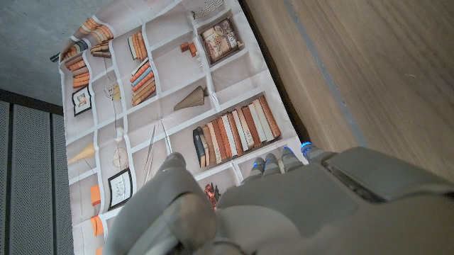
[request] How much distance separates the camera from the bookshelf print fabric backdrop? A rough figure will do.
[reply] 58 cm
